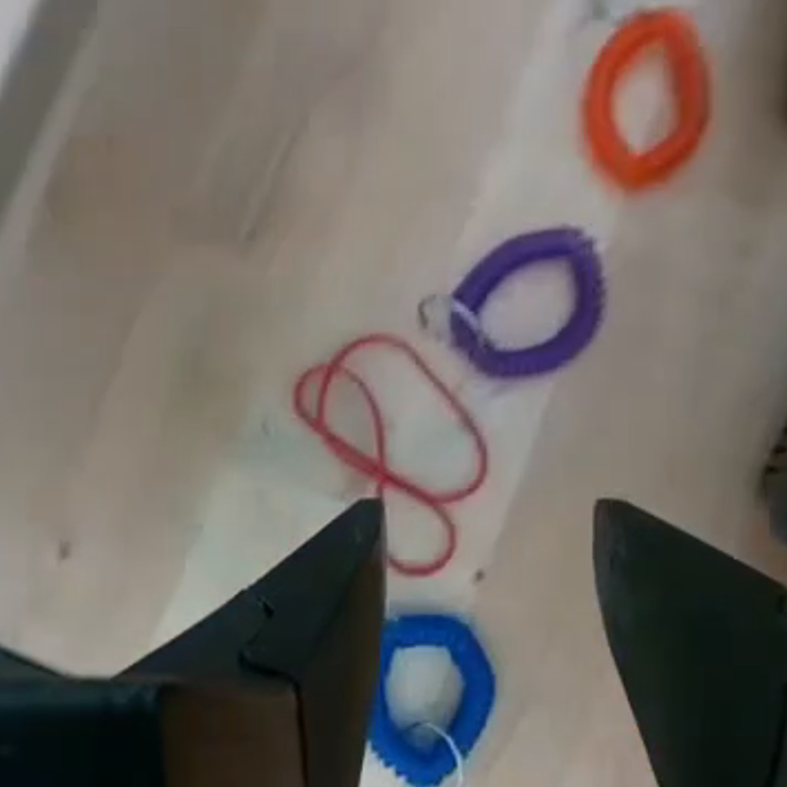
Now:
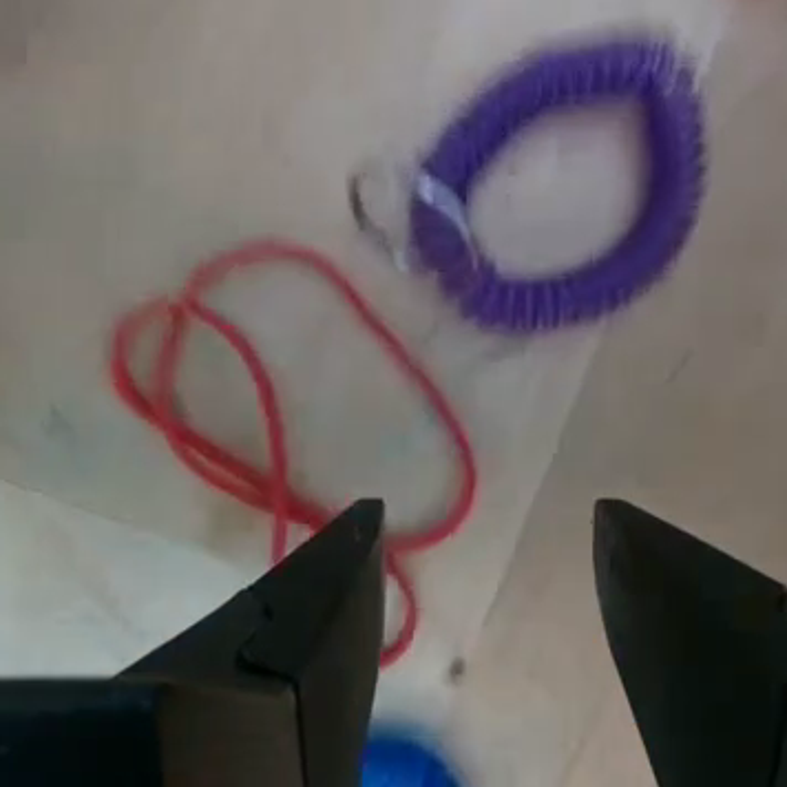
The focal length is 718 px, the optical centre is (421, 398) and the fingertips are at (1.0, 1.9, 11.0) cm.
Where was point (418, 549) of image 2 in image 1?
[456, 501]
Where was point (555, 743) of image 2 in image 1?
[543, 622]
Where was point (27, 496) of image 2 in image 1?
[244, 474]
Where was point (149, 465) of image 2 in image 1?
[312, 454]
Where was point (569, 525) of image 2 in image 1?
[546, 486]
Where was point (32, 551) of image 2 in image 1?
[242, 505]
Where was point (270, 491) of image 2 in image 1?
[376, 469]
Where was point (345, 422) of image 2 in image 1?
[417, 430]
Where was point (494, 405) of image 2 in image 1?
[498, 419]
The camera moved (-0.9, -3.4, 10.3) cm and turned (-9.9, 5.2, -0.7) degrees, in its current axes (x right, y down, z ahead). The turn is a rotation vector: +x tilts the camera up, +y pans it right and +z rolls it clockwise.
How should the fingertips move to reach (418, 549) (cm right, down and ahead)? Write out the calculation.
In image 1: (456, 501)
Lens distortion: small
Corrected for the turn = (456, 501) rotated by (9.9, -5.2, 0.7) degrees = (390, 376)
Shift in y = 376 - 549 = -173 px
Pixels from centre = 376 - 398 = -22 px
Depth = (focal length * move down - pixels from centre * move ahead) / shift = (718 * (-3.4) - (-22) * 10.3) / (-173) = (-2441.2 - (-226.6)) / (-173) = -2214.6 / (-173) = 12.8 cm
Right of the camera = (x - centre x) * depth / focal length = (418 - 421) * 12.8 / 718 = -0.1 cm
Down from the camera = (y - centre y) * depth / focal length = (549 - 398) * 12.8 / 718 = 2.7 cm
Offset = (right, down, depth) - fingertips = (-0.1, 2.7, 12.8) - (1.0, 1.9, 11.0) = (-1.1, 0.8, 1.8) cm
If I closed now, would that point be between the fingertips? maybe
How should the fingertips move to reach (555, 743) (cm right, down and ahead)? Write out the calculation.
In image 1: (543, 622)
Lens distortion: small
Corrected for the turn = (543, 622) rotated by (9.9, -5.2, 0.7) degrees = (472, 491)
Shift in y = 491 - 743 = -252 px
Pixels from centre = 491 - 398 = 93 px
Depth = (focal length * move down - pixels from centre * move ahead) / shift = (718 * (-3.4) - 93 * 10.3) / (-252) = (-2441.2 - 957.9) / (-252) = -3399.1 / (-252) = 13.5 cm
Right of the camera = (x - centre x) * depth / focal length = (555 - 421) * 13.5 / 718 = 2.5 cm
Down from the camera = (y - centre y) * depth / focal length = (743 - 398) * 13.5 / 718 = 6.5 cm
Offset = (right, down, depth) - fingertips = (2.5, 6.5, 13.5) - (1.0, 1.9, 11.0) = (1.5, 4.6, 2.5) cm
If I closed now, would that point be between the fingertips? no
